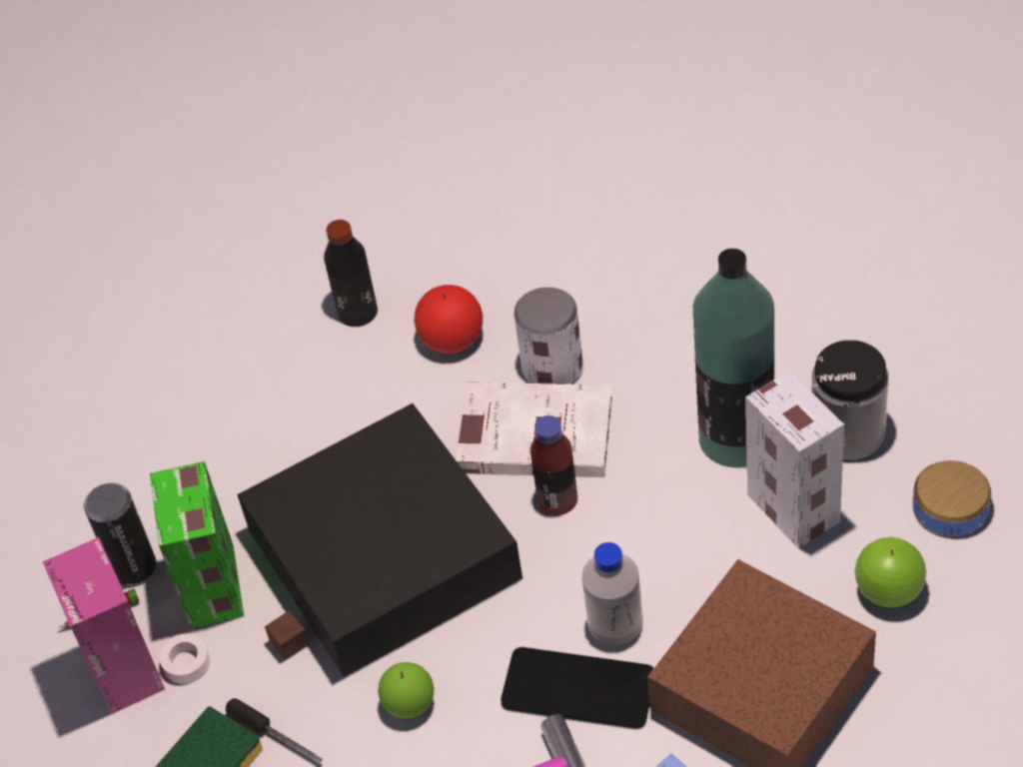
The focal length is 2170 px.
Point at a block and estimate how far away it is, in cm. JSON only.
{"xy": [287, 635], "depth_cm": 237.2}
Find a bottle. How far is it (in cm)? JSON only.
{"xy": [612, 595], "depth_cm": 229.0}
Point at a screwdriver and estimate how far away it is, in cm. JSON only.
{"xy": [260, 723], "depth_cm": 232.1}
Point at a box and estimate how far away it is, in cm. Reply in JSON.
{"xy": [794, 458], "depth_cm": 229.9}
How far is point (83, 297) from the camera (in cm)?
276.0
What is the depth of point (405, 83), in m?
2.950
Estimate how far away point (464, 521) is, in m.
2.394
